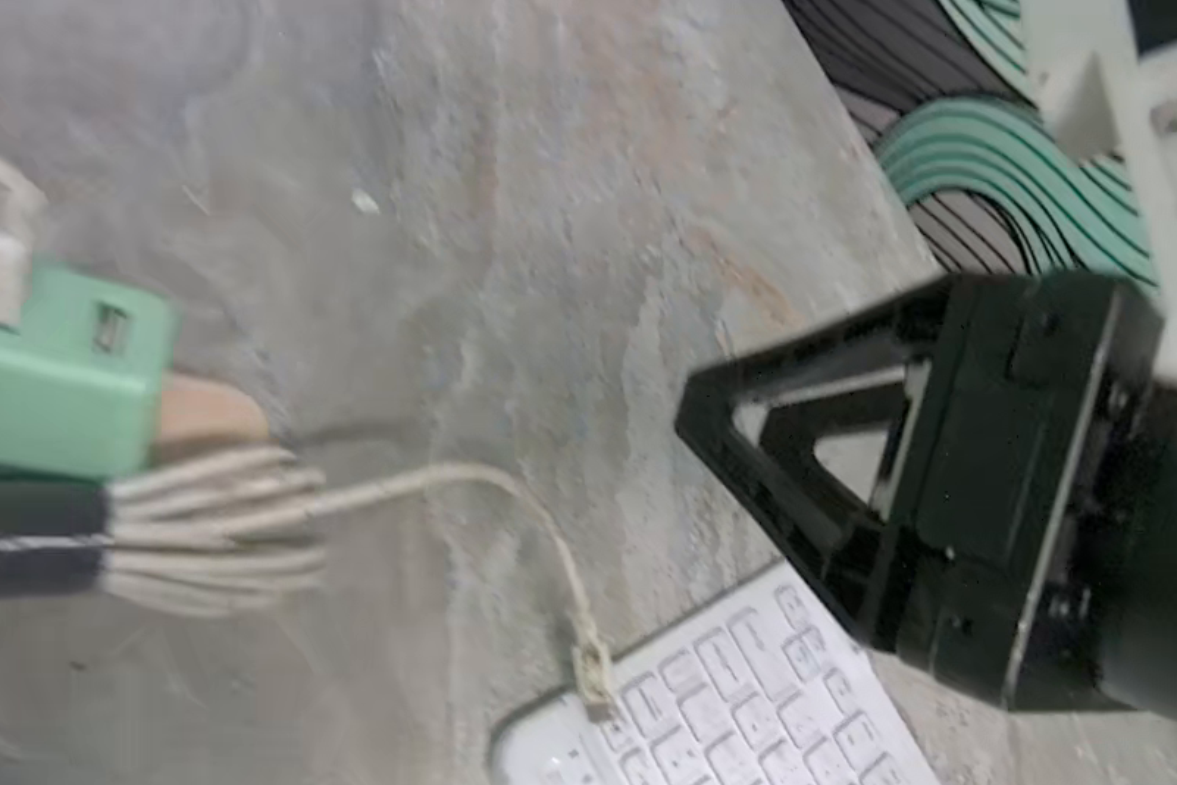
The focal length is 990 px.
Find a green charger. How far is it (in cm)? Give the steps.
Pixel: (34, 399)
Endpoints: (31, 474), (54, 264)
Size in the image = √((54 - 31)² + (474 - 264)²) = 211 px
Actual size ≈ 4.0 cm
Distance = focal length · actual size / size in the image = 990 · 4.0 / 211 = 18.8 cm
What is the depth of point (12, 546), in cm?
19.1
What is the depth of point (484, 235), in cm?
38.0
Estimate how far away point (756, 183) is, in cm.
49.2
